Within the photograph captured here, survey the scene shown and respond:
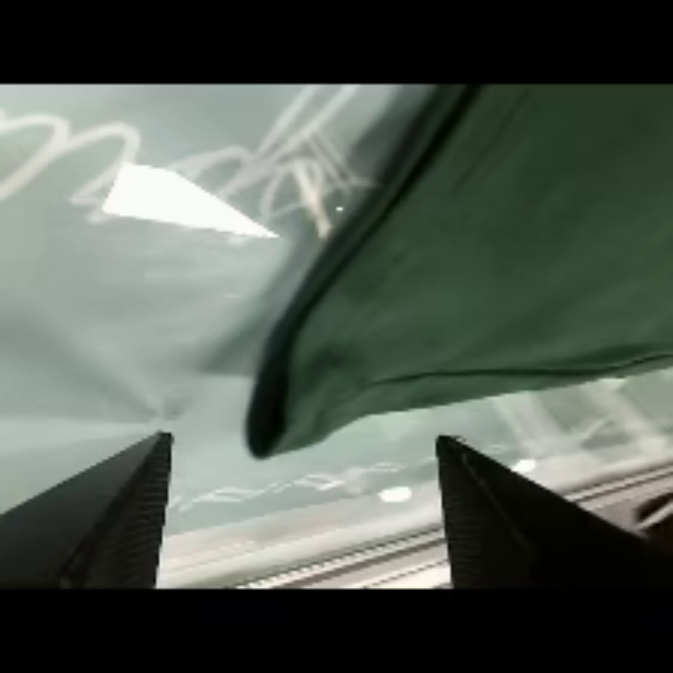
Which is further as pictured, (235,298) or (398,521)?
(398,521)

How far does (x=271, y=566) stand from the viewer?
1.019 ft

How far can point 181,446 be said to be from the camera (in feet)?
0.673

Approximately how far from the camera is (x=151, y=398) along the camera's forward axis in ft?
0.597

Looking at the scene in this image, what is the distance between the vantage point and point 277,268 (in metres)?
0.165

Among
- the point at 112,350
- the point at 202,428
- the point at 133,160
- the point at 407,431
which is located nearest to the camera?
the point at 133,160

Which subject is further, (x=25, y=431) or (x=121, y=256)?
(x=25, y=431)

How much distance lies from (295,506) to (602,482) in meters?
0.305

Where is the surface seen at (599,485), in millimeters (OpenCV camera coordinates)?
(197, 95, 497)

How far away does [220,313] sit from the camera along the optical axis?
0.168 metres

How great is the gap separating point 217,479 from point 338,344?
0.065 m

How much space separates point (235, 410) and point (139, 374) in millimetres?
38

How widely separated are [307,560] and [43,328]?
21.1 cm

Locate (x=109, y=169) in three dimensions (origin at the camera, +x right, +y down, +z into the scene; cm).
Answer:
(-3.5, -3.1, 12.5)

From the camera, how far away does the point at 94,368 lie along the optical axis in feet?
0.537

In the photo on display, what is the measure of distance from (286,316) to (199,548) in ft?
0.398

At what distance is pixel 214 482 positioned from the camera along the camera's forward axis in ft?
0.761

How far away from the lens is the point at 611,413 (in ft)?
1.226

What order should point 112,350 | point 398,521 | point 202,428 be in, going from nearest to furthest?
point 112,350 < point 202,428 < point 398,521

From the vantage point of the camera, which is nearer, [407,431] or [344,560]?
[407,431]

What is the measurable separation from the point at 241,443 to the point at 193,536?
55 mm

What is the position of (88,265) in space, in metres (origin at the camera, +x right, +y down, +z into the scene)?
(-0.043, -0.016, 0.139)

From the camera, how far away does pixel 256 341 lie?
0.182 metres
